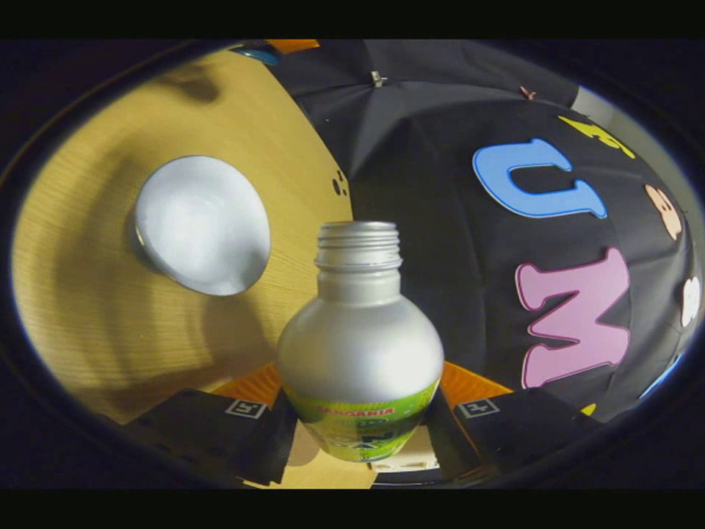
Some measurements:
Pixel (284, 380) is at a depth of 3 in.
The depth of pixel (381, 193) is 21 in.
The 3D distance between pixel (483, 330) and pixel (437, 300) comes to 5 in.
The estimated depth of pixel (483, 330) from the camera is 15 in.
